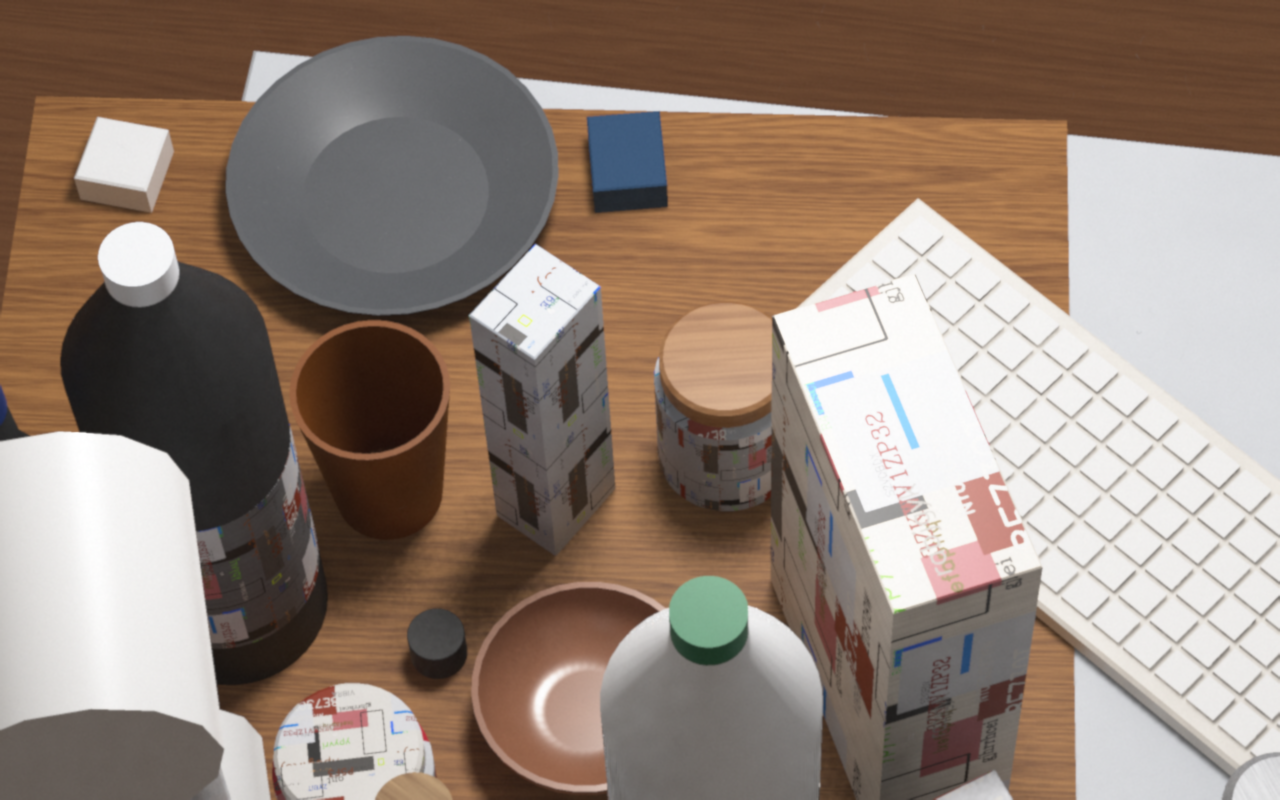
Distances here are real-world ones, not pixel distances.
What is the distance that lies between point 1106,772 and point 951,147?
351 mm

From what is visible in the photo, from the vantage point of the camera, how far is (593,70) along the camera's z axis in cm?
257.7

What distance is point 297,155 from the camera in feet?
5.898

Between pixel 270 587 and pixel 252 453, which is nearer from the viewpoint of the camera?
pixel 252 453

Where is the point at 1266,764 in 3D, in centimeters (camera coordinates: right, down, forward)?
(26.3, 15.3, 148.0)

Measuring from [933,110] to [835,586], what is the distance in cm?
108.8

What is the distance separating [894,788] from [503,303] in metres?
0.274

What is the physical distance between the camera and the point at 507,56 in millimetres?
2585

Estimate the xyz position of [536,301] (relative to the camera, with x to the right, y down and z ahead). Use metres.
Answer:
(-0.045, -0.043, 1.540)

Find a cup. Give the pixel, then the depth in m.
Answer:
[376,412], 1.692 m

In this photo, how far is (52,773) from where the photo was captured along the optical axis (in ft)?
3.966

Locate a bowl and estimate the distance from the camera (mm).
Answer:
(554,681), 1651 mm

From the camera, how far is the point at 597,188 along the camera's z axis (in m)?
1.766

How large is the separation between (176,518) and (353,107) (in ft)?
1.980

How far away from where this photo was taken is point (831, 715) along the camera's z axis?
1.620m

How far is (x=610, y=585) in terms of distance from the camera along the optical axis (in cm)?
164.4

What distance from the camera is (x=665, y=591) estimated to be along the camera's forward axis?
5.503 feet

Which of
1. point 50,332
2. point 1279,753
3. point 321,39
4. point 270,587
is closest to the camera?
point 1279,753

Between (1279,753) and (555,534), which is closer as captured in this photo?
(1279,753)
